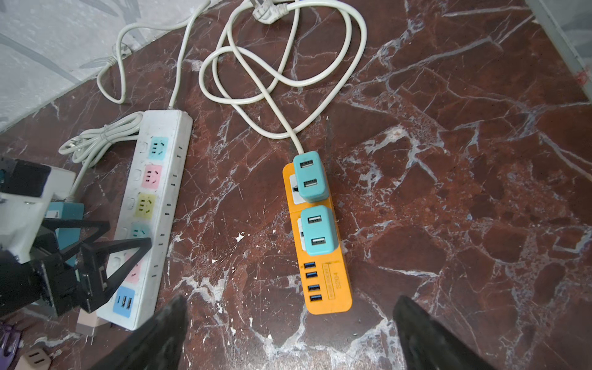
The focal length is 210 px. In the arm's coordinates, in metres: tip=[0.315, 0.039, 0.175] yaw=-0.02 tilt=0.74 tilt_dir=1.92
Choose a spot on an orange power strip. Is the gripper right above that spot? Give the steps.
Orange power strip: pixel (323, 271)
Going straight down, the gripper lands at: (326, 263)
Offset right in the picture ≈ -0.004 m
Offset up in the picture ≈ -0.008 m
Picture right, in the arm's axes = (cos(yaw), sin(yaw)) = (cos(-0.02), sin(-0.02)) = (1.000, -0.020)
Picture up, in the arm's axes = (-sin(yaw), cos(yaw)) = (0.020, 1.000)
Move = offset right × picture right + offset up × picture up = -0.004 × (1.000, -0.020) + (-0.008) × (0.020, 1.000) = (-0.004, -0.008) m
New position = tip + move = (0.315, 0.039) + (-0.004, -0.008) = (0.311, 0.031) m
Length of the move = √((-0.004)² + (-0.008)²) = 0.009 m
Lined up (within 0.02 m)? 0.009 < 0.02, so yes
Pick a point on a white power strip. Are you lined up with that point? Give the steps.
White power strip: pixel (150, 195)
Going straight down, the gripper lands at: (326, 263)
Offset right in the picture ≈ -0.255 m
Offset up in the picture ≈ 0.083 m
Picture right, in the arm's axes = (cos(yaw), sin(yaw)) = (cos(-0.02), sin(-0.02)) = (1.000, -0.020)
Picture up, in the arm's axes = (-sin(yaw), cos(yaw)) = (0.020, 1.000)
Move = offset right × picture right + offset up × picture up = -0.255 × (1.000, -0.020) + 0.083 × (0.020, 1.000) = (-0.253, 0.088) m
New position = tip + move = (0.315, 0.039) + (-0.253, 0.088) = (0.062, 0.127) m
Length of the move = √((-0.253)² + 0.088²) = 0.268 m
Lined up (within 0.02 m)? 0.268 ≥ 0.02, so no
